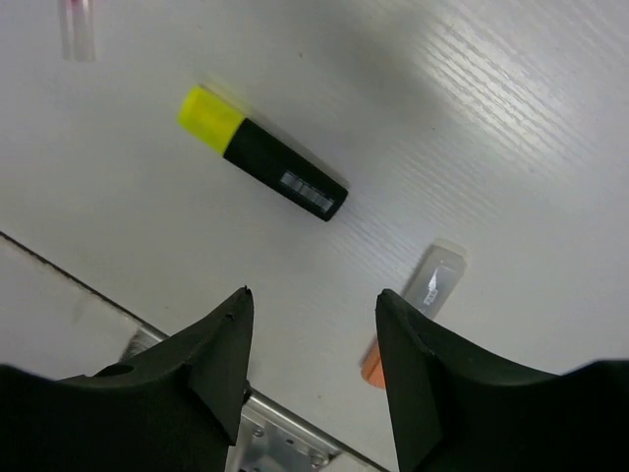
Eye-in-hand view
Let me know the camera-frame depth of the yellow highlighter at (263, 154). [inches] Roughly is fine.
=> 9 in
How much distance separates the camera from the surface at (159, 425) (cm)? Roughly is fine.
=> 6 cm
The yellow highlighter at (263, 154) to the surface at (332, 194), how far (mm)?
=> 45 mm
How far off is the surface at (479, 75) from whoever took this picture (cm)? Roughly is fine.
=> 19 cm
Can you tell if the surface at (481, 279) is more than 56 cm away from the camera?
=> no
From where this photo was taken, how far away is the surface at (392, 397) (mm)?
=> 117 mm
